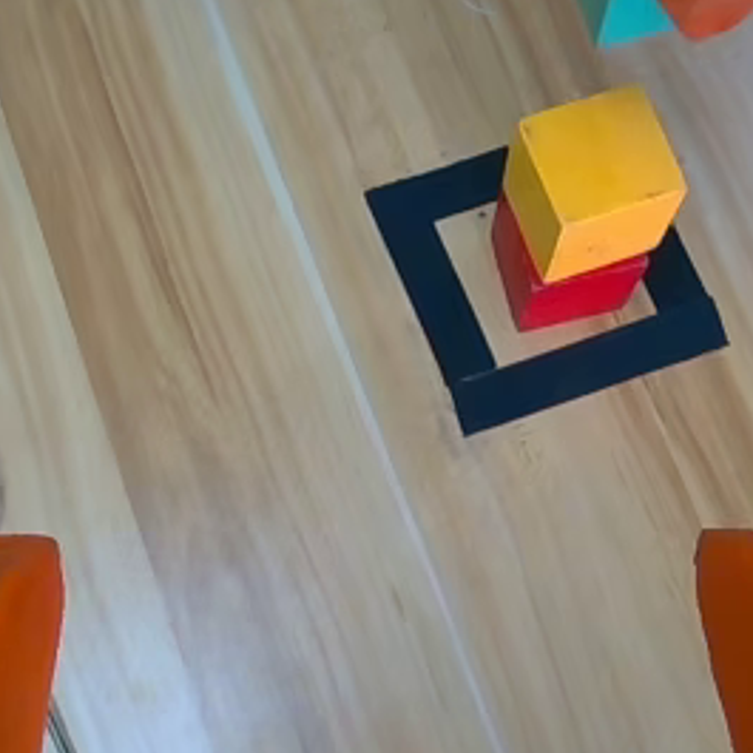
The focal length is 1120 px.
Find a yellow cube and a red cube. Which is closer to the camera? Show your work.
Yellow cube: at (595, 186), depth ≈ 33.0 cm
Red cube: at (595, 294), depth ≈ 38.4 cm
Comparison: 33.0 < 38.4
Closer: yellow cube
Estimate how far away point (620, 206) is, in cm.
32.8
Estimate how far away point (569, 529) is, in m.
0.389
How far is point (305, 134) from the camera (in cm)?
42.3
